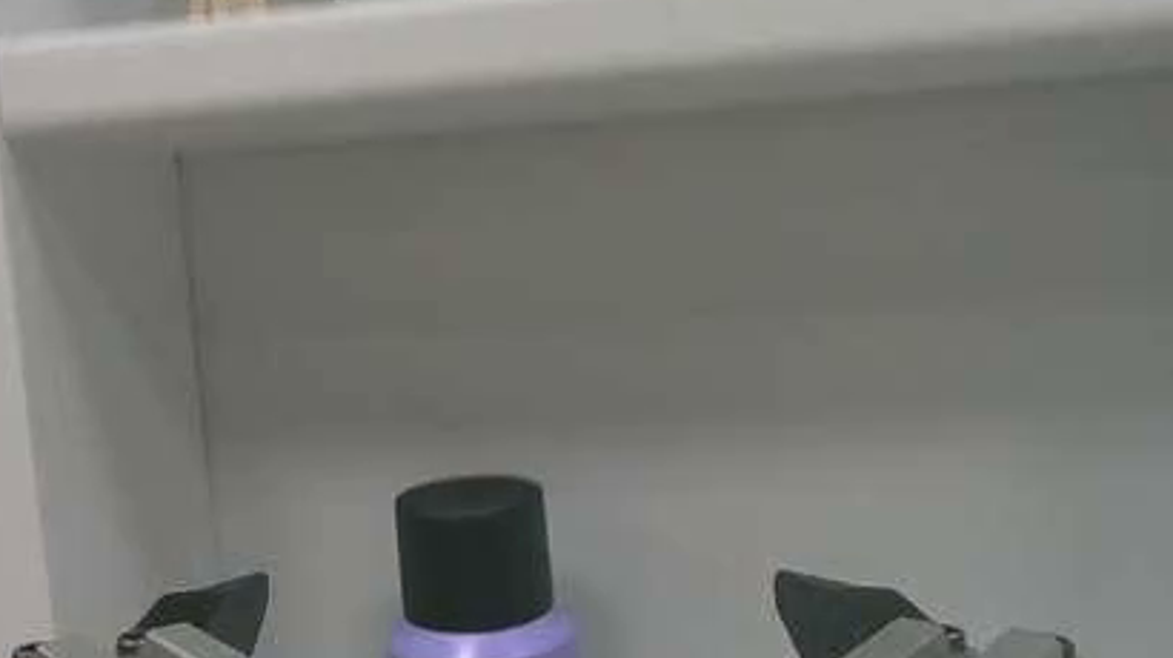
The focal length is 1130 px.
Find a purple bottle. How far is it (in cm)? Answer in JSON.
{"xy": [482, 630], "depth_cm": 24.3}
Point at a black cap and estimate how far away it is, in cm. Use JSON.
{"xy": [470, 530], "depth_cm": 24.5}
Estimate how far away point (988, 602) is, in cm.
28.2
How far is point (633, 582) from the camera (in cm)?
29.1
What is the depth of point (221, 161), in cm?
30.1
